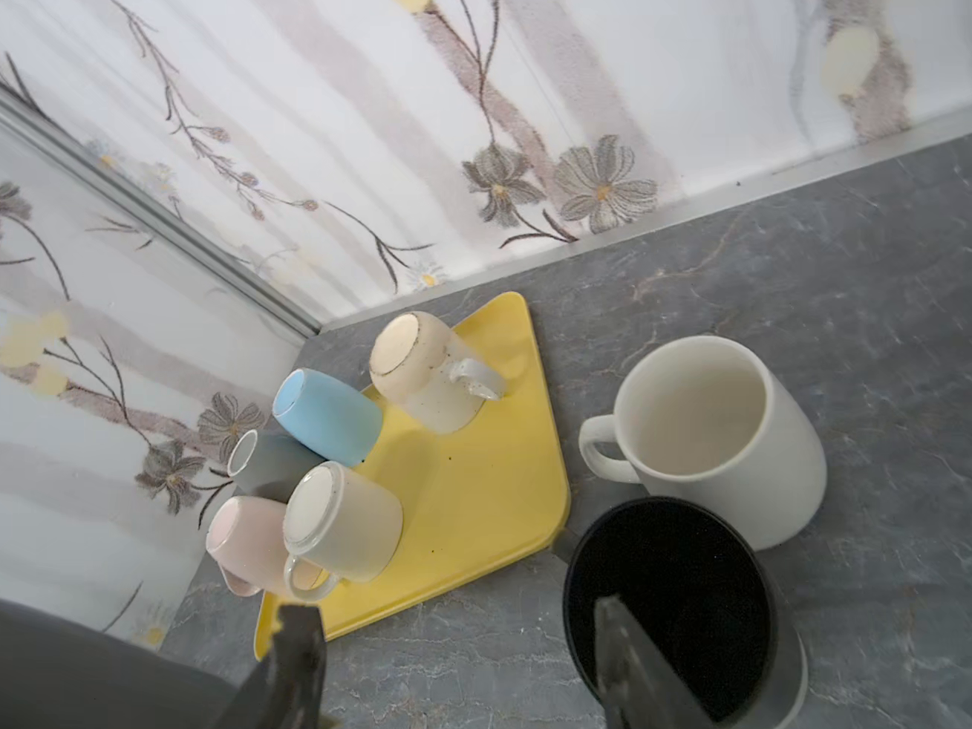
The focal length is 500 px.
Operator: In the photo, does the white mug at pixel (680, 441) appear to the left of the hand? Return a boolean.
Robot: false
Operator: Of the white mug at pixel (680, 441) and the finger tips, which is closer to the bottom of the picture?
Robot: The finger tips are nearer the bottom of the picture than the white mug at pixel (680, 441).
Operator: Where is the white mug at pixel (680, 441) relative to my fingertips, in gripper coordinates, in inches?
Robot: The fingertips will meet the white mug at pixel (680, 441) after a gripper-frame move of 5 in right, 4 in down and 7 in forward.
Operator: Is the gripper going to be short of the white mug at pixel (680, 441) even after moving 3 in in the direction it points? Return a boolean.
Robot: true
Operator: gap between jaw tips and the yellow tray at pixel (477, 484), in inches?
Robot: Around 14 in to the yellow tray at pixel (477, 484).
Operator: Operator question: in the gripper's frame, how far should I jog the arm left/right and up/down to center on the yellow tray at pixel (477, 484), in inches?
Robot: To center the yellow tray at pixel (477, 484) on the tool axis, the gripper moves 1 in right and 9 in down.
